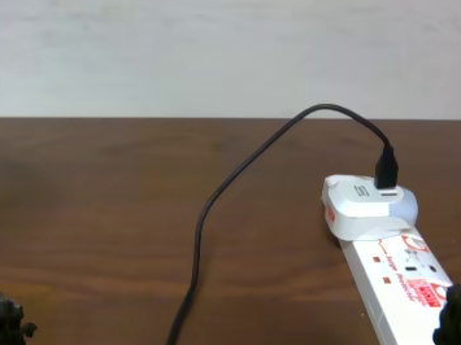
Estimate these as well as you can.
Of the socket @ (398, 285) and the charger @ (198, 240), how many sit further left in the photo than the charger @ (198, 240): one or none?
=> none
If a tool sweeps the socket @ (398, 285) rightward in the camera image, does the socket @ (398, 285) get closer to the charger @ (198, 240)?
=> no
